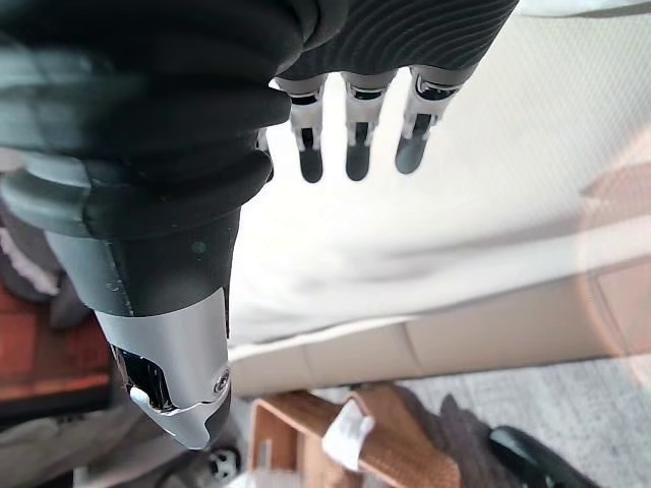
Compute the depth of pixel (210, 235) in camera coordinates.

2.5 inches

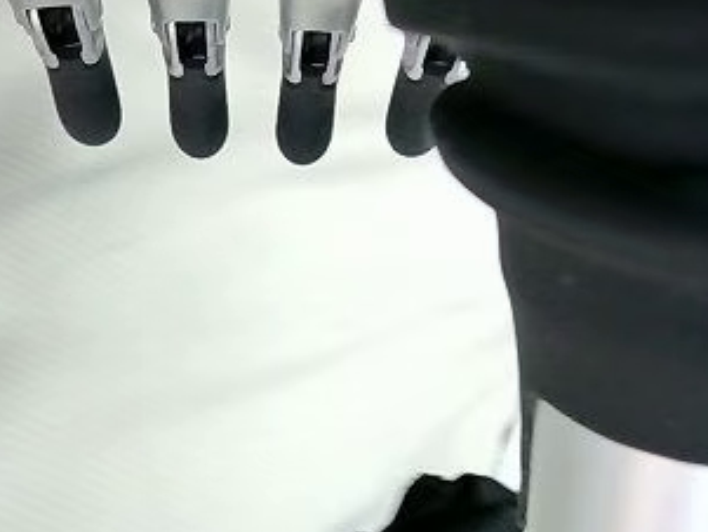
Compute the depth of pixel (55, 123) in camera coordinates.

10.4 inches

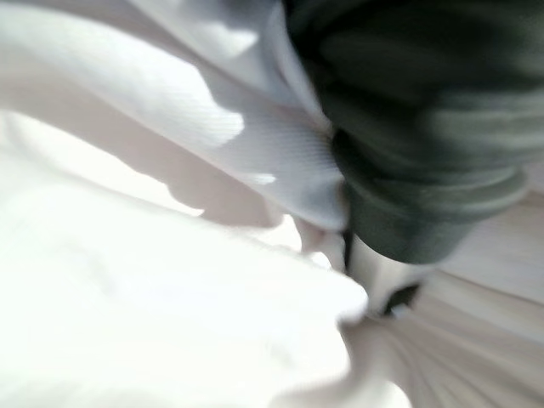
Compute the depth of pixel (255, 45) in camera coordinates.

2.5 inches

